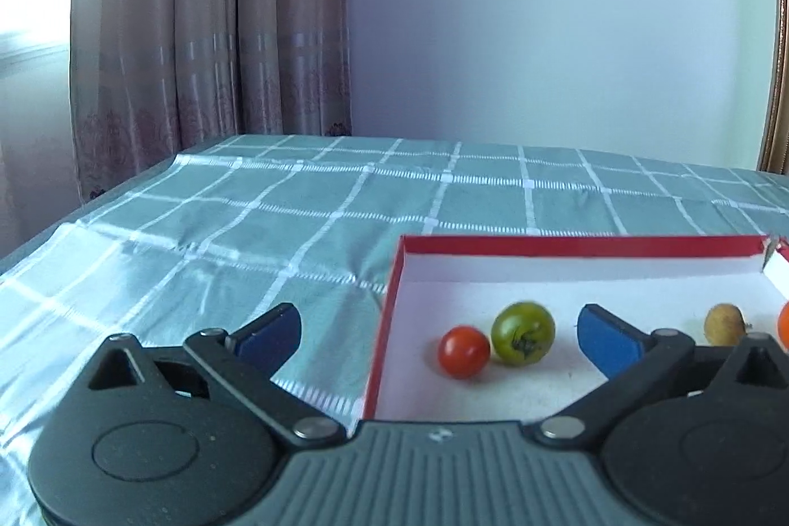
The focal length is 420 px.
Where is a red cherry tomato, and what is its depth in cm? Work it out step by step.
Pixel: (466, 345)
Edges: (446, 372), (480, 331)
Size in the image = √((480 - 446)² + (372 - 331)²) = 53 px
Real size ≈ 2.7 cm
Distance from the camera = focal length · real size / size in the image = 420 · 2.7 / 53 = 21.4 cm
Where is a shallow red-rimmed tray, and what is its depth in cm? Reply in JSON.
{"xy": [447, 281], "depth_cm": 29.0}
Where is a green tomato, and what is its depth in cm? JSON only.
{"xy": [522, 335], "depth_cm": 20.5}
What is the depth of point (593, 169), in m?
0.539
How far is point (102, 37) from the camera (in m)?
0.574
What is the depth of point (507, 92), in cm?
114.4
